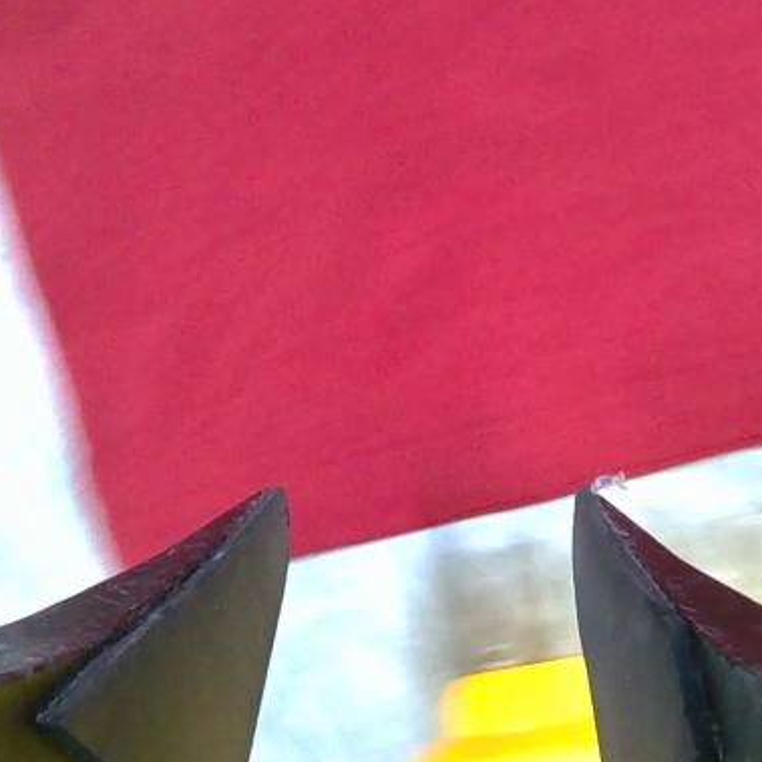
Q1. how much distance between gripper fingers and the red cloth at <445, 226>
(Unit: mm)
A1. 95mm

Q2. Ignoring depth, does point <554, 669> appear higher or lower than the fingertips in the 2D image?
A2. lower

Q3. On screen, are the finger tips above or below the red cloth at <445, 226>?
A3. below

